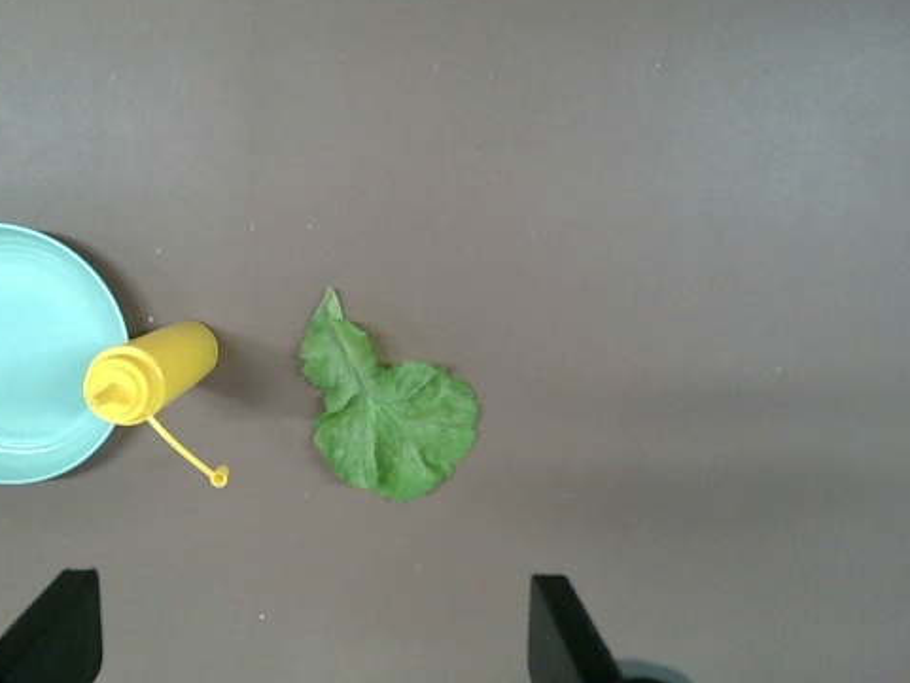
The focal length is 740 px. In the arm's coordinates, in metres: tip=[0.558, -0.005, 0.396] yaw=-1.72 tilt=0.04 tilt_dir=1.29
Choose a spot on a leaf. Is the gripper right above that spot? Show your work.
Leaf: pixel (396, 426)
Spot straight below the gripper: (372, 346)
Offset right in the picture ≈ 0.018 m
Offset up in the picture ≈ -0.061 m
Picture right, in the arm's axes = (cos(yaw), sin(yaw)) = (cos(-1.72), sin(-1.72)) = (-0.149, -0.989)
Picture up, in the arm's axes = (-sin(yaw), cos(yaw)) = (0.989, -0.149)
Move = offset right × picture right + offset up × picture up = 0.018 × (-0.149, -0.989) + (-0.061) × (0.989, -0.149) = (-0.063, -0.009) m
New position = tip + move = (0.558, -0.005) + (-0.063, -0.009) = (0.495, -0.014) m
Distance to move = √((-0.063)² + (-0.009)²) = 0.064 m
Lined up (within 0.02 m)? 0.064 ≥ 0.02, so no
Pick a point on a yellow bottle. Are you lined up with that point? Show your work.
Yellow bottle: pixel (131, 379)
Spot straight below the gripper: (372, 346)
Offset right in the picture ≈ -0.132 m
Offset up in the picture ≈ 0.002 m
Picture right, in the arm's axes = (cos(yaw), sin(yaw)) = (cos(-1.72), sin(-1.72)) = (-0.149, -0.989)
Picture up, in the arm's axes = (-sin(yaw), cos(yaw)) = (0.989, -0.149)
Move = offset right × picture right + offset up × picture up = -0.132 × (-0.149, -0.989) + 0.002 × (0.989, -0.149) = (0.022, 0.130) m
New position = tip + move = (0.558, -0.005) + (0.022, 0.130) = (0.580, 0.125) m
Distance to move = √(0.022² + 0.130²) = 0.132 m
Lined up (within 0.02 m)? 0.132 ≥ 0.02, so no
